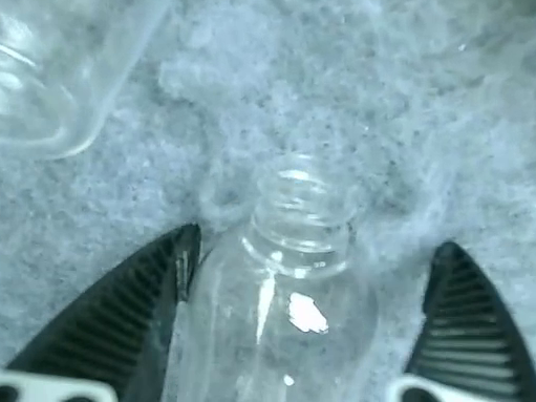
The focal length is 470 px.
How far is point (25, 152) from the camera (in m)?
0.113
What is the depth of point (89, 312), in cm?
8.8
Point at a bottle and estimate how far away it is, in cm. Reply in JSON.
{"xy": [286, 270], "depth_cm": 11.4}
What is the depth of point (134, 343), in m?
0.085
